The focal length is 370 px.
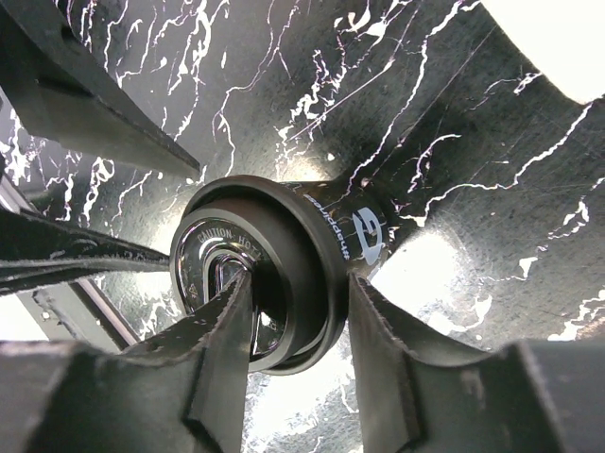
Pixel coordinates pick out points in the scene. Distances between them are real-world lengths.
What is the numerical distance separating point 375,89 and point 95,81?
139 millimetres

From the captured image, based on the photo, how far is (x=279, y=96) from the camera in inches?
9.33

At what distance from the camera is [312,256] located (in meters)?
0.137

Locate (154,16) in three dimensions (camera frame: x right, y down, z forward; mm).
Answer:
(-112, -159, 271)

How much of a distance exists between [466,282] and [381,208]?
0.210 feet

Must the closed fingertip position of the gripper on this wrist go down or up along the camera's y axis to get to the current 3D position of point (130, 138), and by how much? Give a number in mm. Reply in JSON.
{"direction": "up", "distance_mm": 59}

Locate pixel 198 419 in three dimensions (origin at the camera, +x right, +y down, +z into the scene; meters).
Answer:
(-0.018, 0.032, 0.062)

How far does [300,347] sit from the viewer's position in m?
0.143

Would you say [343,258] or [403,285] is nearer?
[343,258]

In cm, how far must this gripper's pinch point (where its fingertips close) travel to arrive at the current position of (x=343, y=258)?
1.9

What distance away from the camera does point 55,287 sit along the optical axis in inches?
17.69

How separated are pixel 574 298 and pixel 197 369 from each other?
0.194 metres

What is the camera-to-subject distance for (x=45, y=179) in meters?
0.405

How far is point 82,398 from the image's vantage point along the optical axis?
0.036m

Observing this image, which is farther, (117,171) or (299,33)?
(117,171)

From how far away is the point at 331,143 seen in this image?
0.227 meters

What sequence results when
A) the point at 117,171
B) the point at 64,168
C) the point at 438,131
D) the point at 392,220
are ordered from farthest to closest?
the point at 64,168 → the point at 117,171 → the point at 392,220 → the point at 438,131

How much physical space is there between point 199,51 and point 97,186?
0.600ft

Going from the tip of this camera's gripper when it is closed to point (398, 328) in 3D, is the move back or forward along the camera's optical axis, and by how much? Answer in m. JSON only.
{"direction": "back", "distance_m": 0.061}

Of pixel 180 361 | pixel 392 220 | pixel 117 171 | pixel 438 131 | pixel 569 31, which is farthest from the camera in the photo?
pixel 117 171

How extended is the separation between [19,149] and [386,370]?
50.1cm

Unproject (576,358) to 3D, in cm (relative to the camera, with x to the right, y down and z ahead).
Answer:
(2.4, 1.2, 3.3)

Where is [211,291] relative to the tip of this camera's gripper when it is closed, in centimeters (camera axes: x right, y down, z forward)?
(-3.8, 0.6, 0.7)

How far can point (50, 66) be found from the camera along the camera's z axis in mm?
122

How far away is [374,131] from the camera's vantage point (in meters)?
0.212

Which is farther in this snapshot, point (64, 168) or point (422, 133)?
point (64, 168)

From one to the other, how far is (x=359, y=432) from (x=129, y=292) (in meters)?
0.259
